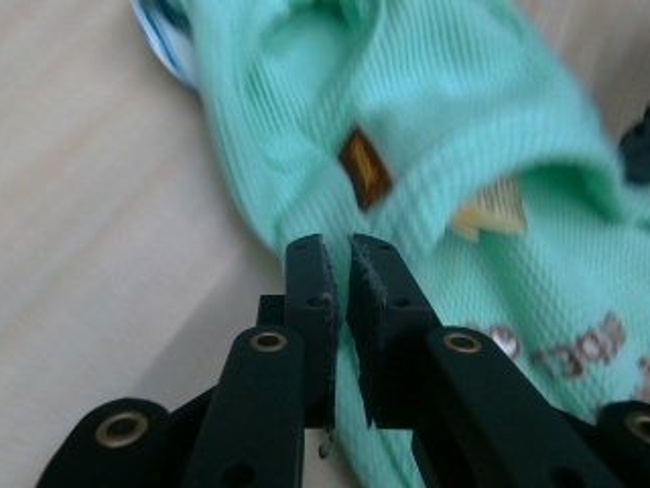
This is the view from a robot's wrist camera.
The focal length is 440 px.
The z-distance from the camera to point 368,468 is 9.3 centimeters.
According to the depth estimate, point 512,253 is 11.3 centimeters from the camera.
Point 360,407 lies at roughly 9.5 centimeters from the camera.
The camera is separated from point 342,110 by 12.9 centimeters.
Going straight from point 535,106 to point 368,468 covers 10.1 centimeters.
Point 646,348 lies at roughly 12.2 centimeters from the camera.
